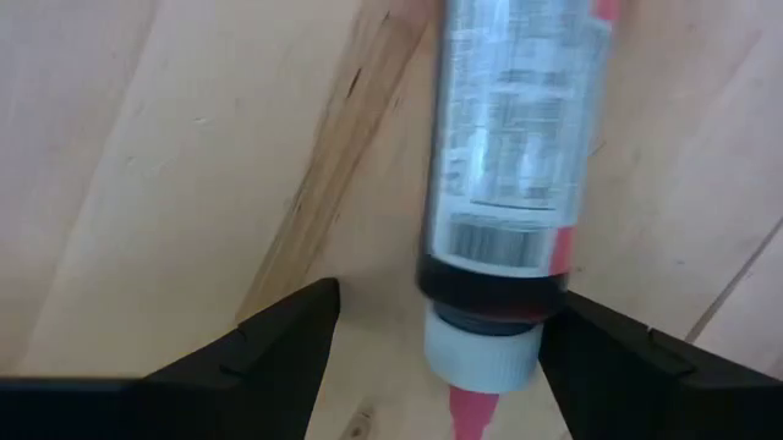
Prompt: Is 2 centimetres more than the distance from the fingertips to the bottle seen at 514,171?
Response: Nope.

